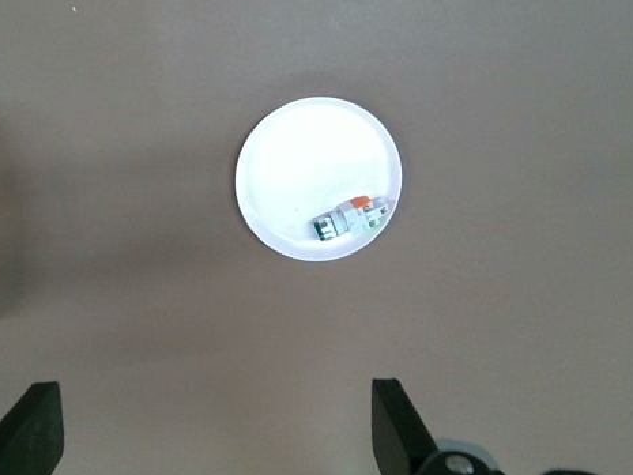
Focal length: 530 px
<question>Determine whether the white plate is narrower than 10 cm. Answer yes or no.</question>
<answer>No</answer>
